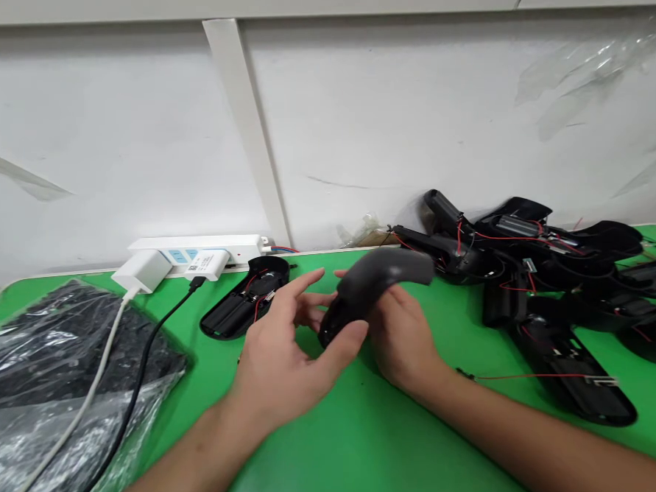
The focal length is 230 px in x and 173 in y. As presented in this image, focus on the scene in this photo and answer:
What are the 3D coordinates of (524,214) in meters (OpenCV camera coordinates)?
(0.325, -0.069, 0.389)

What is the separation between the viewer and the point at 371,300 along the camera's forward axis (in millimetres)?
181

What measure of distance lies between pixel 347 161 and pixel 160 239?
307 mm

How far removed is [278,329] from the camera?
0.172 meters

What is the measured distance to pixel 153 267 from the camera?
0.319 metres

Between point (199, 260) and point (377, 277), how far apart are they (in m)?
0.243

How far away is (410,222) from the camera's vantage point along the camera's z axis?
1.328 ft

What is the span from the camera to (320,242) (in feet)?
1.374

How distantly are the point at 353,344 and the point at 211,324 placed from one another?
17.7 cm

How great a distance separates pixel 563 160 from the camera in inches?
13.55

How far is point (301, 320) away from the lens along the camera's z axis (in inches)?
9.32

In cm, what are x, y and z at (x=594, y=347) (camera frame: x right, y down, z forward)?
(30.8, 15.5, 27.0)

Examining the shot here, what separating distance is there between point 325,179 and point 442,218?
0.583 feet

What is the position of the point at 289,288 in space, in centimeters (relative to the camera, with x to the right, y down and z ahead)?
(-3.1, 4.6, 19.1)

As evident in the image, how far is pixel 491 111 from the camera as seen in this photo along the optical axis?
0.870 ft

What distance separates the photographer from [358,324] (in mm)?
178

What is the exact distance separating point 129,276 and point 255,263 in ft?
0.508

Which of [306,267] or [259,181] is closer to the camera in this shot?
[259,181]

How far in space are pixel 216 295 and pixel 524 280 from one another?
0.396 m
